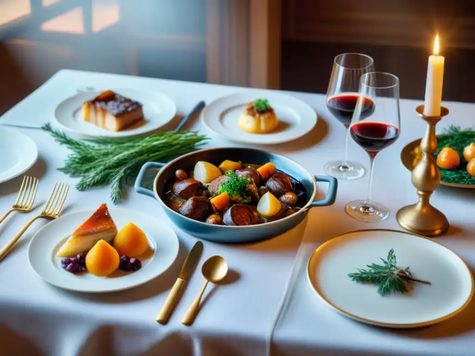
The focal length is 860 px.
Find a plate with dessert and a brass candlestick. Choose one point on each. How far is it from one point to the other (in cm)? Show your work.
Plate with dessert: at (102, 250), depth ≈ 123.0 cm
Brass candlestick: at (425, 185), depth ≈ 134.3 cm
Gap in the image plane ≈ 49.3 cm
Depth gap = 134.3 - 123.0 = 11.3 cm
Straight-line distance = sqrt(gap in the image plane^2 + depth gap^2) = sqrt(49.3^2 + 11.3^2) = 50.6 cm
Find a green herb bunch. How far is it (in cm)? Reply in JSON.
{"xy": [120, 157], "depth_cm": 151.3}
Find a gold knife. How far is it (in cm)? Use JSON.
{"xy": [180, 282], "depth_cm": 122.5}
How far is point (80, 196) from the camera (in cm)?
146.2
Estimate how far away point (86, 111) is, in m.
1.743
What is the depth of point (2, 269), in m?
1.263
